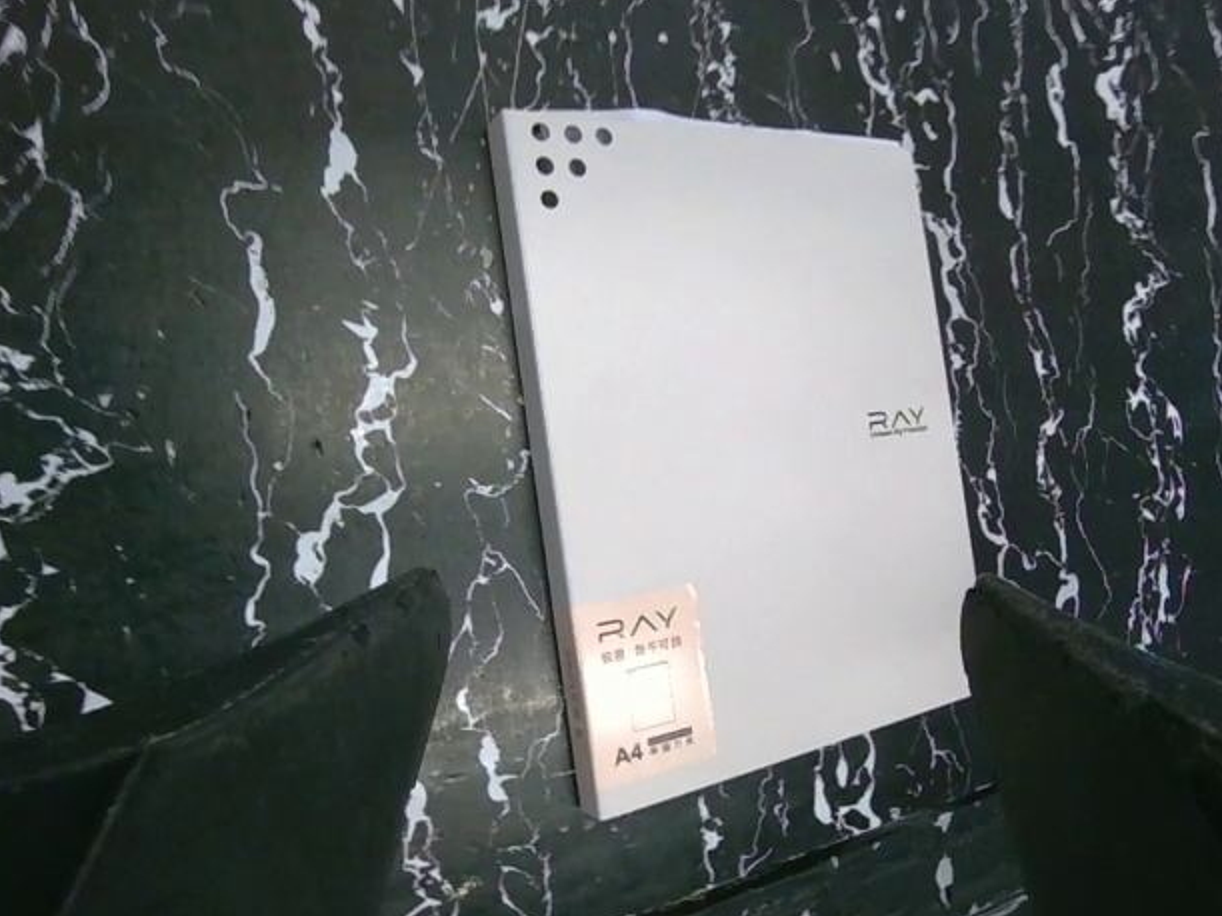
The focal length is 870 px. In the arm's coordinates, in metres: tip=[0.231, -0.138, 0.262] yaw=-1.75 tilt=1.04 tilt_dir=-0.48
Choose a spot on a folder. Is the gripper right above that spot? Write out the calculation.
Folder: pixel (725, 415)
Spot straight below the gripper: (447, 572)
Offset right in the image ≈ 0.128 m
Offset up in the image ≈ 0.076 m
Image right, in the arm's axes = (cos(yaw), sin(yaw)) = (cos(-1.75), sin(-1.75)) = (-0.178, -0.984)
Image up, in the arm's axes = (-sin(yaw), cos(yaw)) = (0.984, -0.178)
Move = offset right × image right + offset up × image up = 0.128 × (-0.178, -0.984) + 0.076 × (0.984, -0.178) = (0.052, -0.139) m
New position = tip + move = (0.231, -0.138) + (0.052, -0.139) = (0.283, -0.277) m
Distance to move = √(0.052² + (-0.139)²) = 0.148 m
Lined up (within 0.02 m)? 0.148 ≥ 0.02, so no
